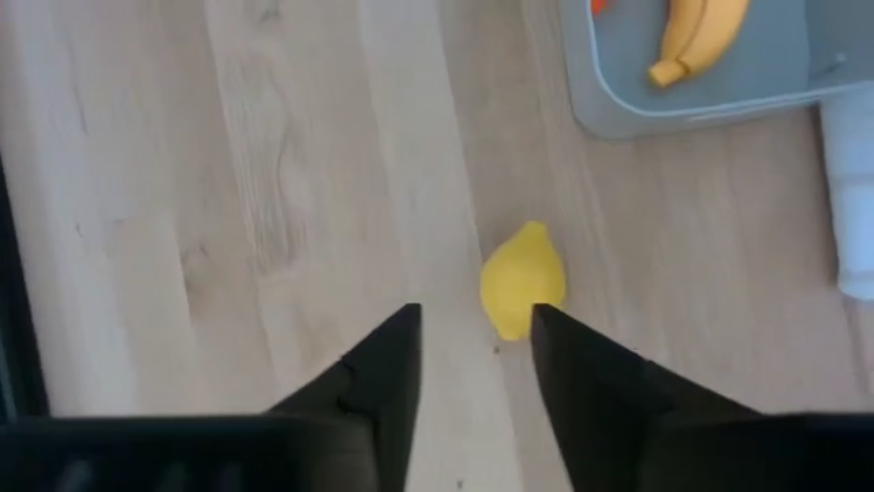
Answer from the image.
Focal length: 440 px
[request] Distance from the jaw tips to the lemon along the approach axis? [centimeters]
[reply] 10.1 cm.
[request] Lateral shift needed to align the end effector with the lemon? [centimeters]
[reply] Right 2.8 cm.
